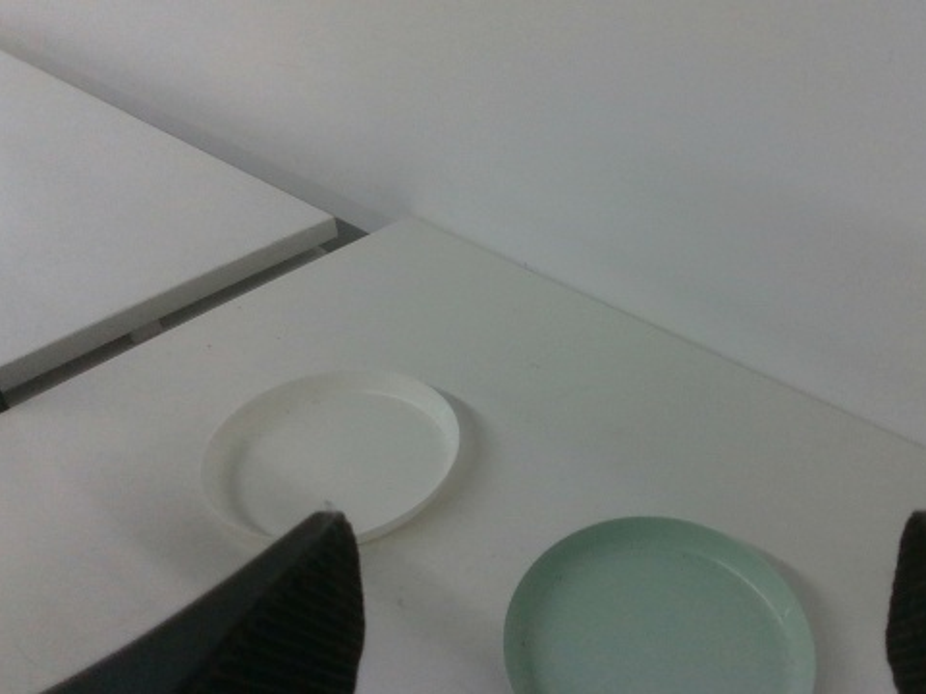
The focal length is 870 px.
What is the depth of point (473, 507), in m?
0.63
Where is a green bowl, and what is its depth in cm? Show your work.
Pixel: (662, 617)
Endpoints: (510, 605), (801, 605)
Apparent span = 801 − 510 = 291 px
Real span ≈ 18.4 cm
Depth = focal length × real span ÷ apparent span = 870 × 18.4 ÷ 291 = 55.0 cm
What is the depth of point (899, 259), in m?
0.64
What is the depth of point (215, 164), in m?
1.05
